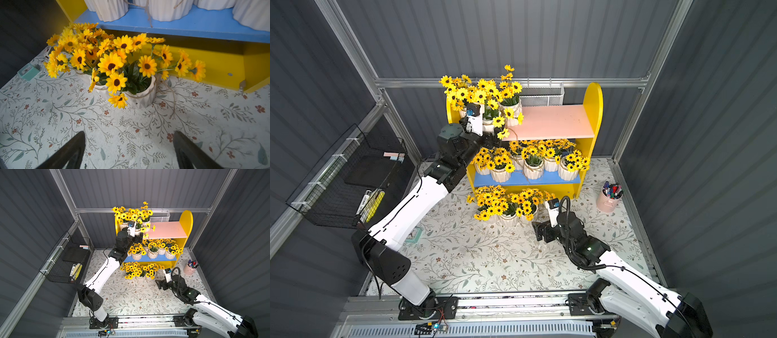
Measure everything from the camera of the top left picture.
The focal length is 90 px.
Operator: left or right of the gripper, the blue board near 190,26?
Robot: Right.
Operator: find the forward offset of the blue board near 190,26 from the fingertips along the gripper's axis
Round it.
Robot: 6 inches.
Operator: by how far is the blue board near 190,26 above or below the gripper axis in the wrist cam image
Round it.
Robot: 4 inches up.
